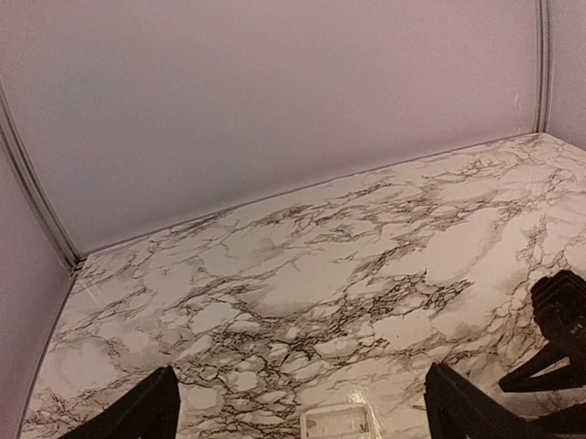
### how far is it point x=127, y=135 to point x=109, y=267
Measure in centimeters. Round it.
23

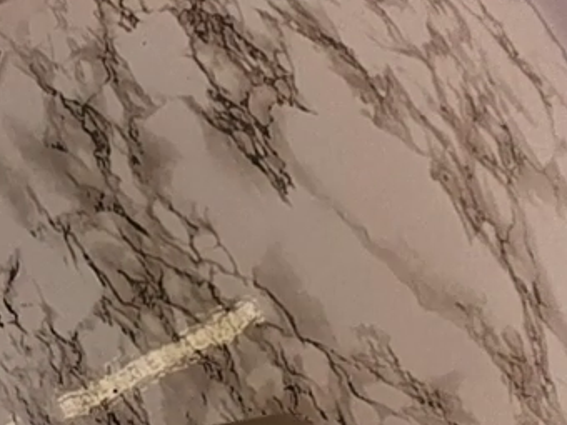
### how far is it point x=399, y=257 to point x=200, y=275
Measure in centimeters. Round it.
11

